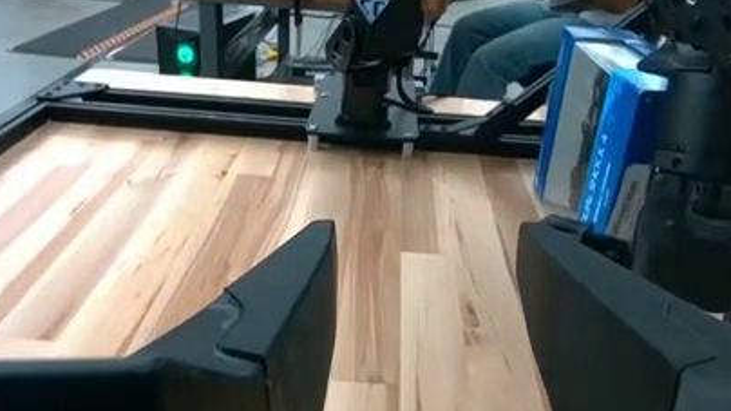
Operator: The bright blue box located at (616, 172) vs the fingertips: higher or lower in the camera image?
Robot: Higher.
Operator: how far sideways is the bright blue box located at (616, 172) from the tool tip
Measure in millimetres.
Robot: 150 mm right.
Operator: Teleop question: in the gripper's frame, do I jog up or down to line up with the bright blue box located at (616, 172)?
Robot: Down.
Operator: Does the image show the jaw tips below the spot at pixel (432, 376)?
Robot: No.
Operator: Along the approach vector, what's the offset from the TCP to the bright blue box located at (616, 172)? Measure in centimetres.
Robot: 28.9 cm.
